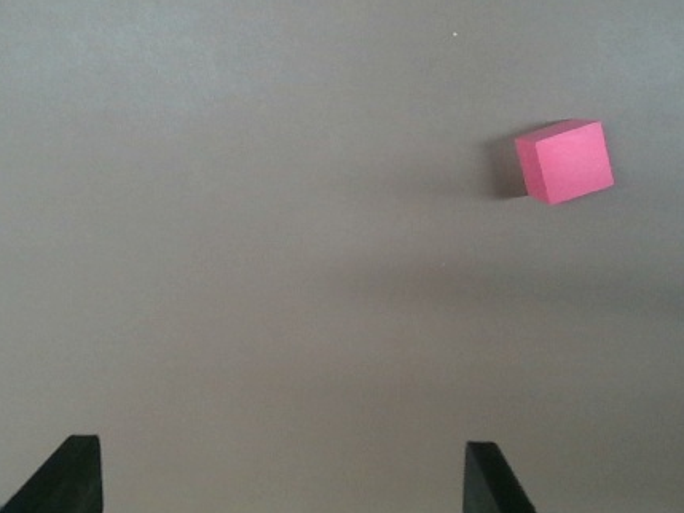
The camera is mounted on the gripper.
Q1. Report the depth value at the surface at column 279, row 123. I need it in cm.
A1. 58.9

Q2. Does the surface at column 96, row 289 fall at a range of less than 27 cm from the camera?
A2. nope

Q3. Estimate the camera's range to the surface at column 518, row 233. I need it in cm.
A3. 62.1

